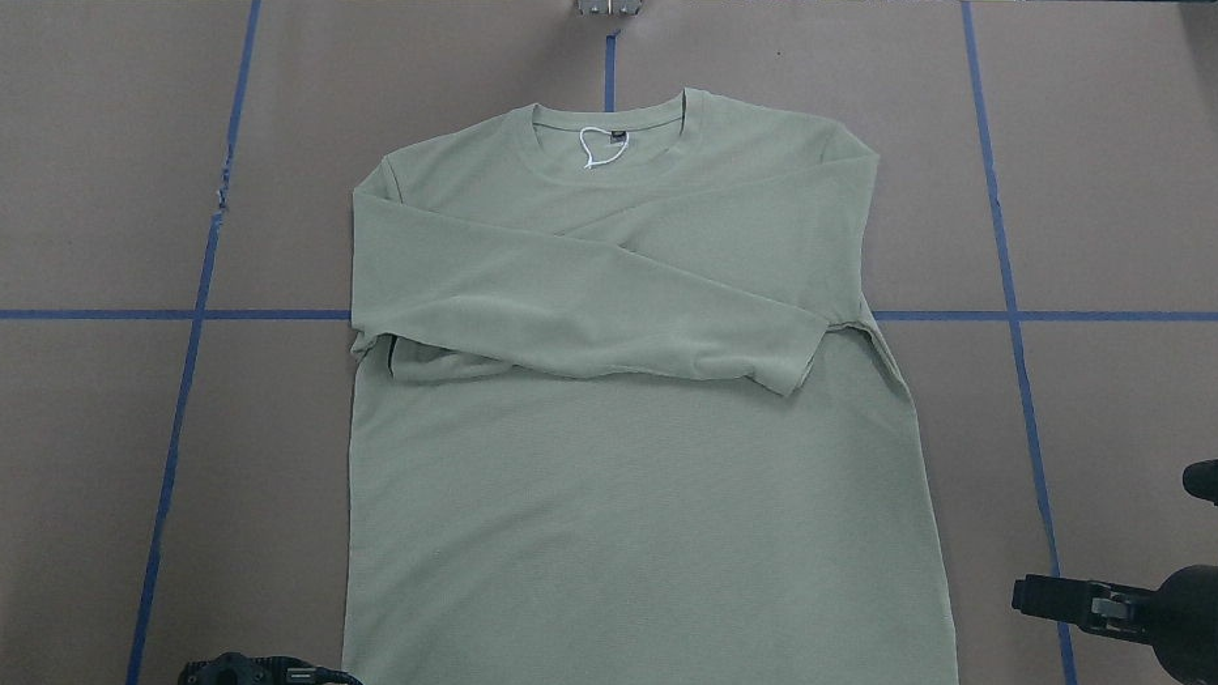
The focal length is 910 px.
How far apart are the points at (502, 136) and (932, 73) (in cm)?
48.0
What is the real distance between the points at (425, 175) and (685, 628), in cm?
53.0
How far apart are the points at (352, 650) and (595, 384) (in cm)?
32.0
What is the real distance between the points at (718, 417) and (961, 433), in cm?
22.9
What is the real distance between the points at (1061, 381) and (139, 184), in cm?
94.7
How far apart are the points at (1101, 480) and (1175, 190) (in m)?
0.347
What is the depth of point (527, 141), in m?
0.964
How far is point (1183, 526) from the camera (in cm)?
82.8
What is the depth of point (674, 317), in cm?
88.7
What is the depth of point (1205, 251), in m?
0.934
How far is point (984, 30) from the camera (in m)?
1.030
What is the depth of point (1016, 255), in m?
0.930
